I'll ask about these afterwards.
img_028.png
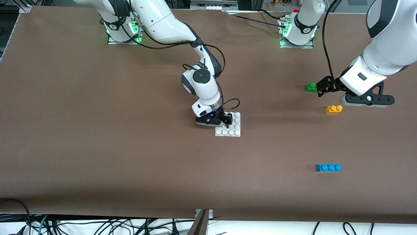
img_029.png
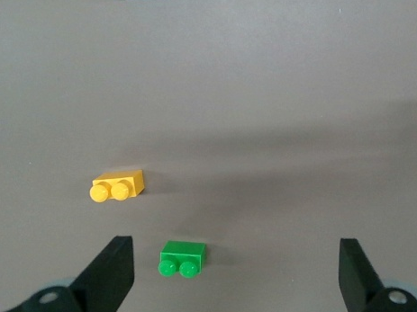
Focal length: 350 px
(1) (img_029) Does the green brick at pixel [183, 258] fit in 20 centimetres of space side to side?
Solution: yes
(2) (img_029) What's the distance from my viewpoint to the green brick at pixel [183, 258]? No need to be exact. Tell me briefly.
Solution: Roughly 53 centimetres.
